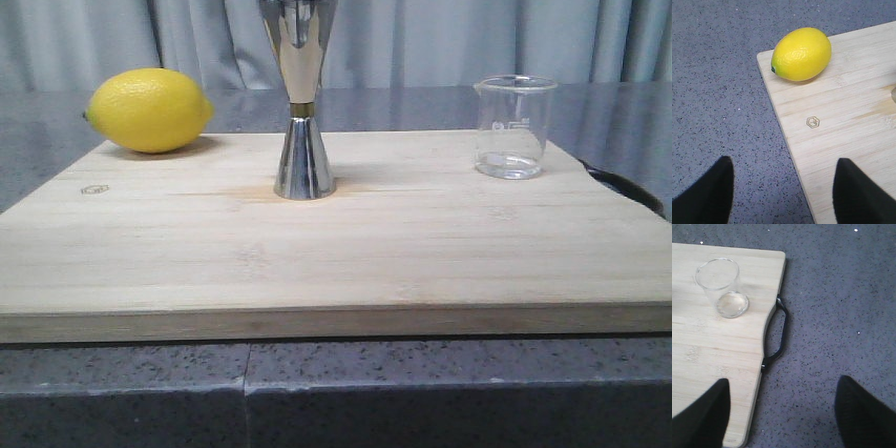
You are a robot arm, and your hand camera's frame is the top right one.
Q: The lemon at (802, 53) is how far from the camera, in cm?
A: roughly 31.2 centimeters
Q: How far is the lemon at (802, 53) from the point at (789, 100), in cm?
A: roughly 6.6 centimeters
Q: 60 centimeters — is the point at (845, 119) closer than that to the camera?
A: yes
